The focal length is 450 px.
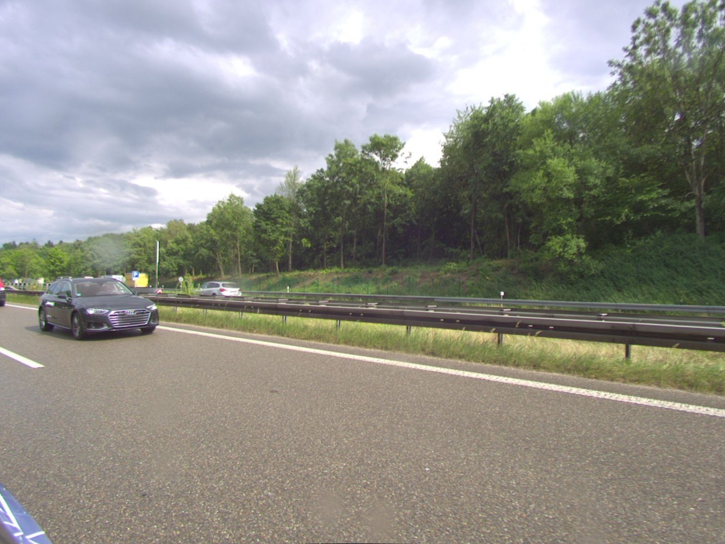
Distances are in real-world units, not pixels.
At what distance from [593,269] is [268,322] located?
25.9 m

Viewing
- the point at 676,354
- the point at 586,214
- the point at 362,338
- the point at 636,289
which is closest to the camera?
the point at 676,354

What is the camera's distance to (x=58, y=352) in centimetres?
897

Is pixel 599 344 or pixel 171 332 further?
pixel 171 332

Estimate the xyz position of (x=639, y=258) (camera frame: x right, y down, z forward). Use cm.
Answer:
(1836, -87, 3023)

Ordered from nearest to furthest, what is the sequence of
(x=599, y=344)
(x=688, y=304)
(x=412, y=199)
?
(x=599, y=344)
(x=688, y=304)
(x=412, y=199)

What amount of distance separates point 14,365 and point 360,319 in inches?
247

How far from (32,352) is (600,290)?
2978cm

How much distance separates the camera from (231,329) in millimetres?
12266

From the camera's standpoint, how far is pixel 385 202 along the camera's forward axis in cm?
5910

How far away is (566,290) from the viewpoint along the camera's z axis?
30.7m

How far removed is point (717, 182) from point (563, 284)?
12.9 meters

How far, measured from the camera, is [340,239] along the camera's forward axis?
2715 inches

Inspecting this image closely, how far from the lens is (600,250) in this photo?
113ft

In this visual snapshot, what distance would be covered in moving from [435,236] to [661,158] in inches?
1349

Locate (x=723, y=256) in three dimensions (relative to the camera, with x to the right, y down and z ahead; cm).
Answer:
(2166, -88, 2740)

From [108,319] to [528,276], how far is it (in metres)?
29.6

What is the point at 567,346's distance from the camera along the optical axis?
8.30 m

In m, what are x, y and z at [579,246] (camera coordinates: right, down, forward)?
(14.45, -1.65, 30.32)

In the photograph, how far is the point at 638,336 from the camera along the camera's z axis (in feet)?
20.9

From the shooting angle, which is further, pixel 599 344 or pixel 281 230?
pixel 281 230

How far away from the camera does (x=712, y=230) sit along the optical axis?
30849 mm
